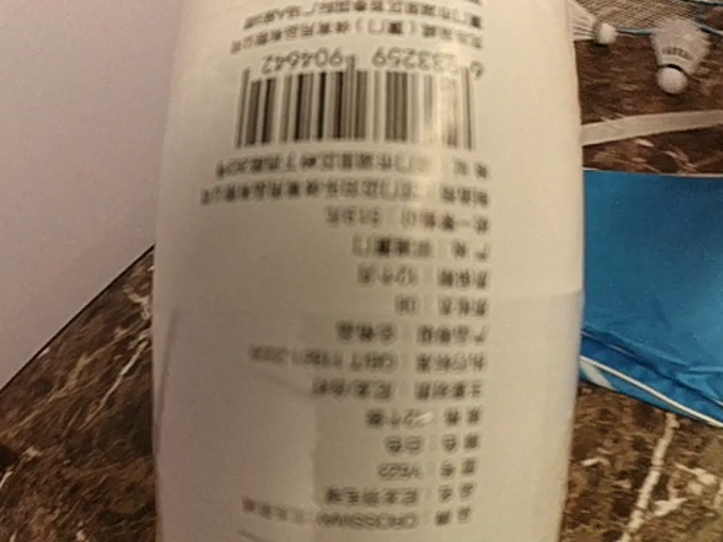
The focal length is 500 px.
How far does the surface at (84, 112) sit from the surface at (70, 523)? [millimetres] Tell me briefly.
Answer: Close to 386 millimetres.
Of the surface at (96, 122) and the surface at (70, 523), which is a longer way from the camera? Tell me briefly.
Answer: The surface at (96, 122) is more distant.
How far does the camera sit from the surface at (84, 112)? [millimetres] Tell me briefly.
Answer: Somewhere near 427 millimetres.
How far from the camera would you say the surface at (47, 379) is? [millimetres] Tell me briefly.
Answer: Depth: 446 millimetres.
